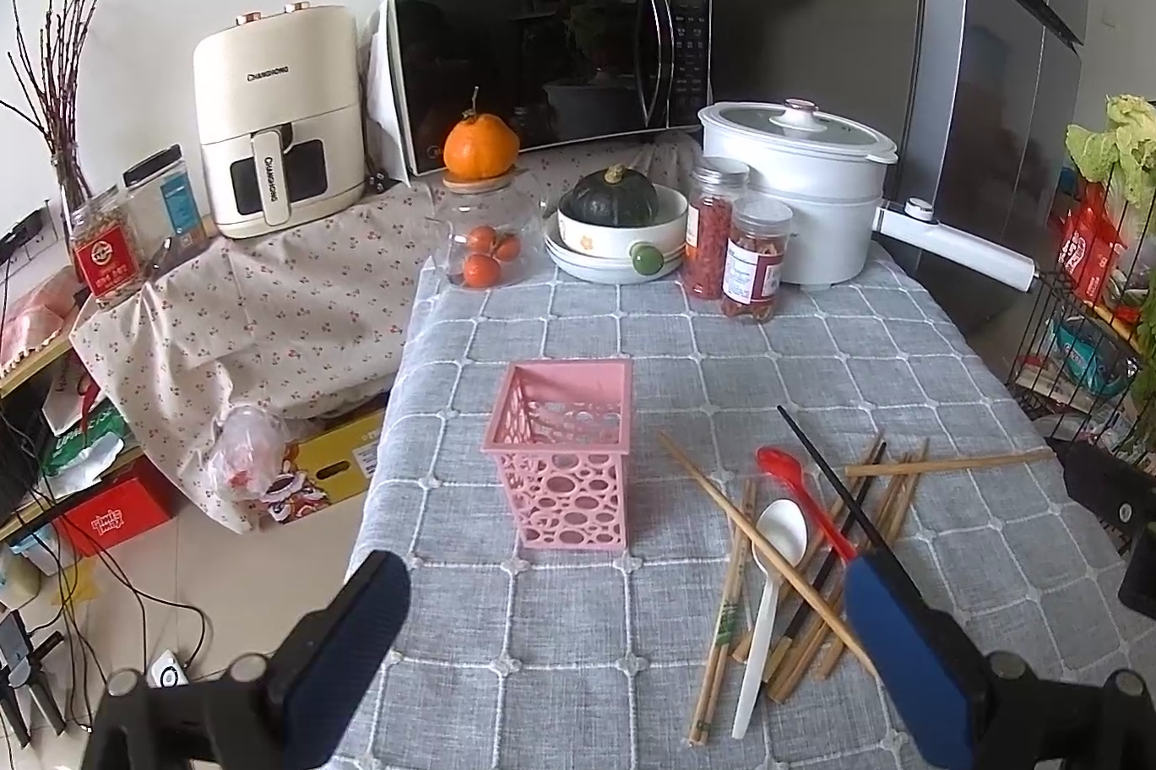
the on-screen vertical direction for getting the green squash at [616, 196] to the pink perforated holder at [532, 447] is down
The translation of the white utensil at [781, 524] that puts it where the green squash at [616, 196] is, in camera coordinates, is 11.3 cm to the left, 30.5 cm up and 19.7 cm forward.
If the robot picked up the pink perforated holder at [532, 447], it would carry it to the wooden chopstick at [729, 604] by moving it to the right in the frame.
Pushing the green squash at [616, 196] to the wooden chopstick at [729, 604] moves it, in depth from the camera, closer
